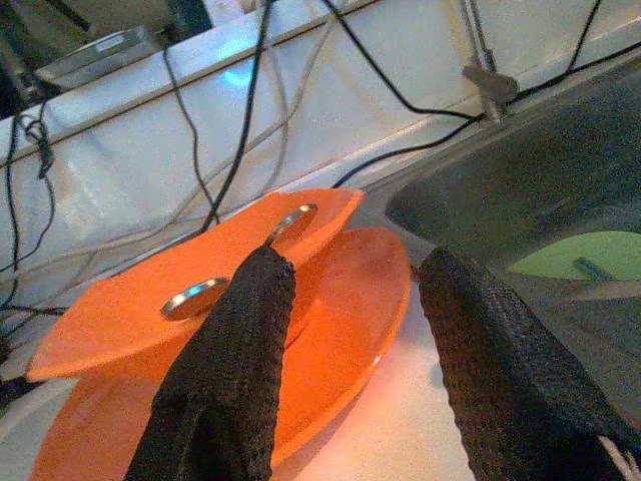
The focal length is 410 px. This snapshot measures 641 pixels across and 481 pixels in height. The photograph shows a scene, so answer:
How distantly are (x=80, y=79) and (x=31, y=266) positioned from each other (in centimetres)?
23.0

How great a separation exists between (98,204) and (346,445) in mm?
461

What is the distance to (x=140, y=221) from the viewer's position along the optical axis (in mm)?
503

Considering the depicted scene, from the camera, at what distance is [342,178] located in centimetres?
53.1

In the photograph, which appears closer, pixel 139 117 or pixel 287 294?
pixel 287 294

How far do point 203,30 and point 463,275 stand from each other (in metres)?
0.54

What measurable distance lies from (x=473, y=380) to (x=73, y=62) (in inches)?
19.17

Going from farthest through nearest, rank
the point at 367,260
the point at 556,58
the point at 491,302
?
the point at 556,58, the point at 367,260, the point at 491,302

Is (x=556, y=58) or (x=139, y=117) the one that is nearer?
(x=139, y=117)

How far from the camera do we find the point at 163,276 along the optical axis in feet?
0.95

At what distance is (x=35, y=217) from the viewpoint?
0.48 metres

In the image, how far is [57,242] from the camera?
1.609 feet

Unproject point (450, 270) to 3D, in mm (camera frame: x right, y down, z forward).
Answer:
(27, 6, 87)

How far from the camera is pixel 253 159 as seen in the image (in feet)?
1.67

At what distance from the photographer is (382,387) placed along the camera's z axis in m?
0.16

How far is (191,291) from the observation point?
0.474ft

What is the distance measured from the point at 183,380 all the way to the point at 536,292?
161mm

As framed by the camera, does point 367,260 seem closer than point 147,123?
Yes

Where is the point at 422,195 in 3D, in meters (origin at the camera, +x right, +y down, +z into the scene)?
(0.110, -0.052, 0.460)

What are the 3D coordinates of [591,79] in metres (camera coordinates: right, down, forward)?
(0.343, -0.209, 0.518)

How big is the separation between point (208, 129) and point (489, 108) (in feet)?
1.16

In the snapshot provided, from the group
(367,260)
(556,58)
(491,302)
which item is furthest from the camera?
(556,58)

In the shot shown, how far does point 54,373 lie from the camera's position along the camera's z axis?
15.6 cm
